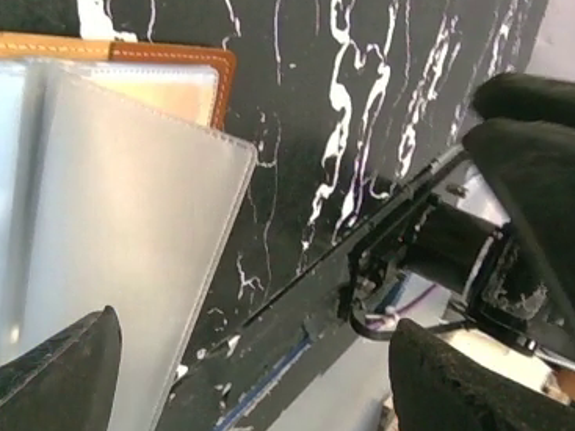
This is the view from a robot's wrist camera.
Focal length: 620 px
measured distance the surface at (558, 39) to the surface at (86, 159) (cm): 62
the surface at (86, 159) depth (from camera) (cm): 16
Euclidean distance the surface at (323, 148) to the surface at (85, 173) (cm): 18
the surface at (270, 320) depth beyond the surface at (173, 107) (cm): 14
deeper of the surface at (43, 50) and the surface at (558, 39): surface at (558, 39)
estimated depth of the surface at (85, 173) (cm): 16
